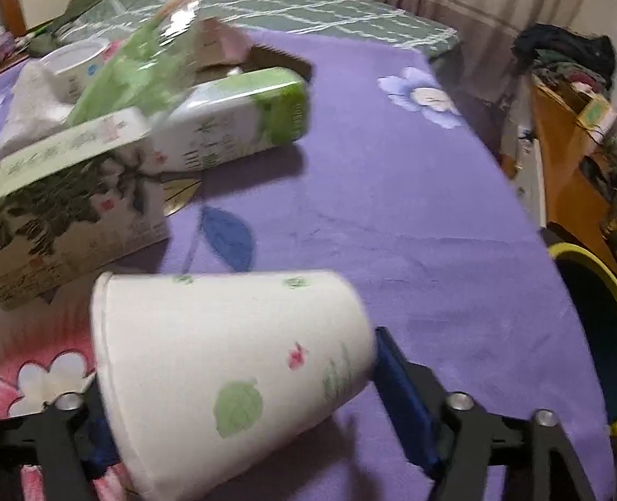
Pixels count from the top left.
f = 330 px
[request] Which of these is closer to the viewer: the spot at 348,470 or the spot at 450,60?
[reply] spot at 348,470
[request] Depth check: is the spot at 42,285 in front of the spot at 394,150 from the camera's point of view? (yes/no)
[reply] Yes.
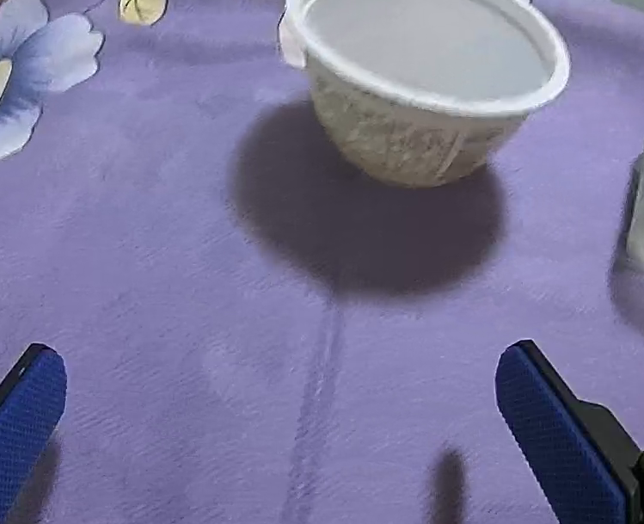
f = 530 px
[request] Which of these is closer to the viewer: the spot at 17,75 or the spot at 520,84?
[reply] spot at 520,84
[request] Depth check: is the spot at 152,89 in front of the spot at 329,309 from the camera's point of view? (yes/no)
[reply] No.
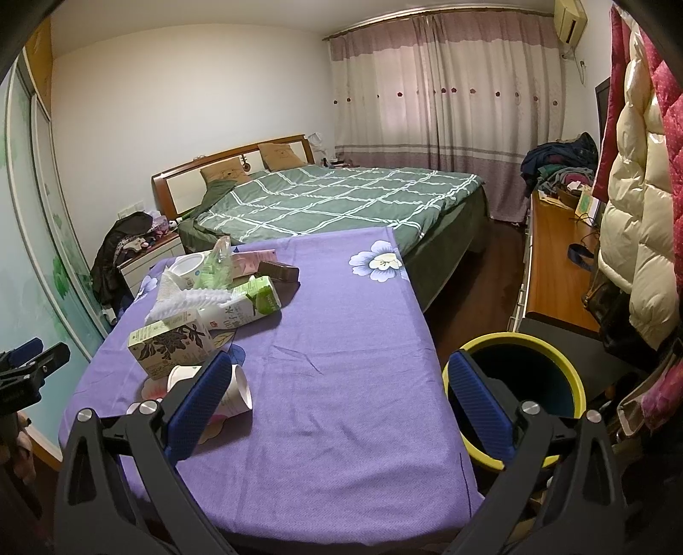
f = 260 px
[request] Which of these is closer to the viewer: the spot at 192,354 or the spot at 179,253?
[reply] spot at 192,354
[request] Depth check: is the spot at 257,82 in front of the spot at 115,291 from the camera's point of view? (yes/no)
[reply] No.
